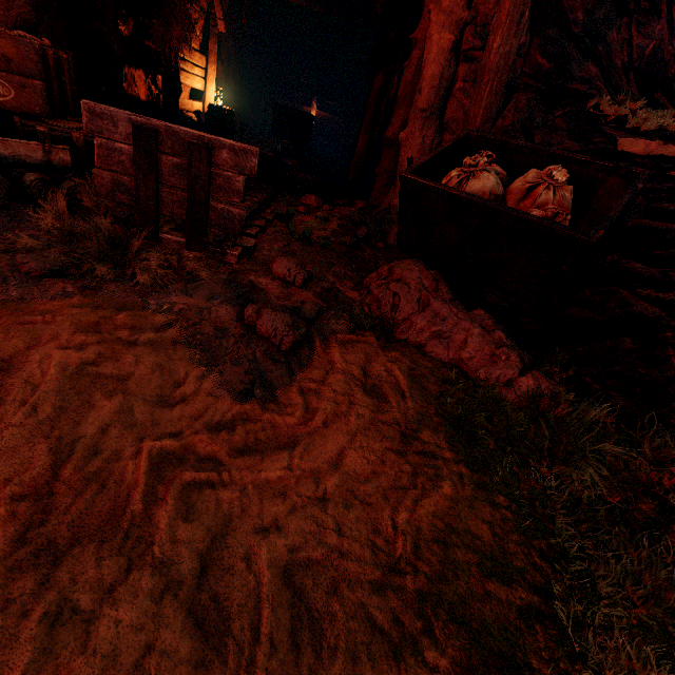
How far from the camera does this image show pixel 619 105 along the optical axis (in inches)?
178

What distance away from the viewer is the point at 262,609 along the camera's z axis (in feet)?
4.11

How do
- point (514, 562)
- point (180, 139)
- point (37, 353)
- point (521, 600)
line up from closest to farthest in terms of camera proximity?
1. point (521, 600)
2. point (514, 562)
3. point (37, 353)
4. point (180, 139)

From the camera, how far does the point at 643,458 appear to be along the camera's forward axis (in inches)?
80.3

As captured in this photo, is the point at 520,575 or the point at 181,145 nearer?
the point at 520,575

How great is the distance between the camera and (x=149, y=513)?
4.68 feet

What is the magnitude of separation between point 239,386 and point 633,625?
2.17 m

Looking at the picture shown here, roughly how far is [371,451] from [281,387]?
2.30 ft

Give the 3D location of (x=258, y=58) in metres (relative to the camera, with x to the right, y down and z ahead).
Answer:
(-3.44, -12.20, 14.77)

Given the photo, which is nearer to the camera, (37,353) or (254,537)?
(254,537)

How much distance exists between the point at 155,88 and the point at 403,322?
29.1ft

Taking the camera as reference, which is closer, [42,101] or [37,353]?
[37,353]

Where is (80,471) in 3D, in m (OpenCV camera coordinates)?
(-1.10, 0.57, 1.44)

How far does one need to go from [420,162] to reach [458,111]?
2.13m

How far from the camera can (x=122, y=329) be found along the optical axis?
2.04 metres

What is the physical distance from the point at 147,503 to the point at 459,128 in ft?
16.3

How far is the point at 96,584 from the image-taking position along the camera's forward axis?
46.6 inches

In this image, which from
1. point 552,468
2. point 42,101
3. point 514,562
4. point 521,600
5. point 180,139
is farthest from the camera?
point 42,101

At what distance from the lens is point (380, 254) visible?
4.07 meters

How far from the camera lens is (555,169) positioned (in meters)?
2.54

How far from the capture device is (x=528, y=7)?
290cm

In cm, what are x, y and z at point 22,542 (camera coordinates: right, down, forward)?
(-115, 75, 124)

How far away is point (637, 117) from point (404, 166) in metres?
3.07
